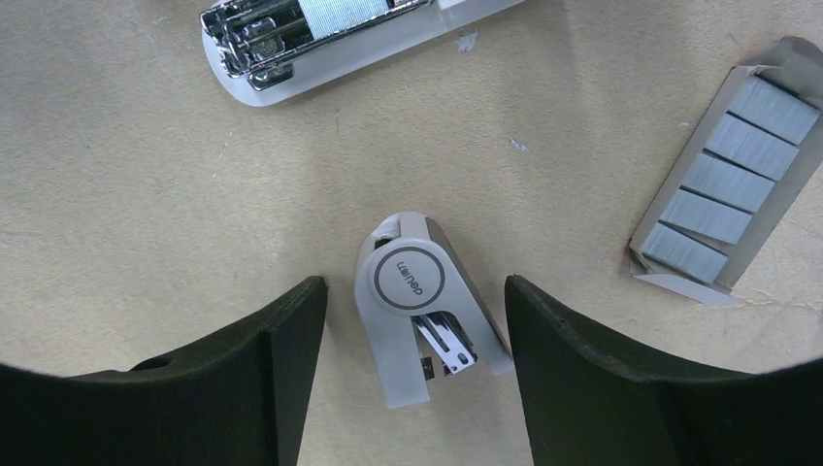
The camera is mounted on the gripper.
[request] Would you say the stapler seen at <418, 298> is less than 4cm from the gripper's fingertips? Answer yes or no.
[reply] yes
